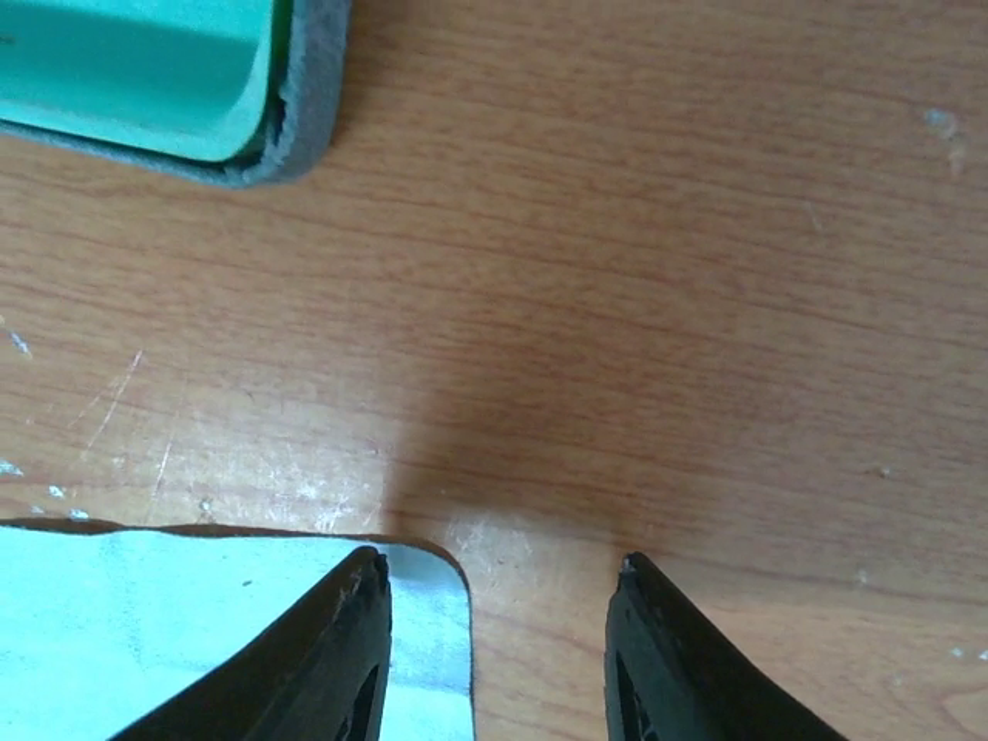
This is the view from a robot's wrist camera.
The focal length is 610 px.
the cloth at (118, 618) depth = 111 millimetres.
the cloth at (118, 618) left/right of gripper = Left.
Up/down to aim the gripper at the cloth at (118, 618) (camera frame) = Down.
